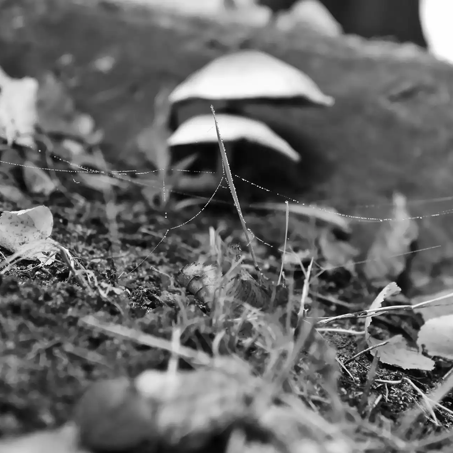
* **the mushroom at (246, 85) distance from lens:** 18.2 cm
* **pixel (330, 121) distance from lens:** 21.7 cm
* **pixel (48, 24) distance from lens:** 22.1 cm
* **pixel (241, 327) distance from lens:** 10.1 cm
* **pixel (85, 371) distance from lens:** 8.6 cm
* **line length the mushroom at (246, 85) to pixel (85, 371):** 12.8 cm
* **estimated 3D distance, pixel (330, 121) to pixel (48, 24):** 13.9 cm
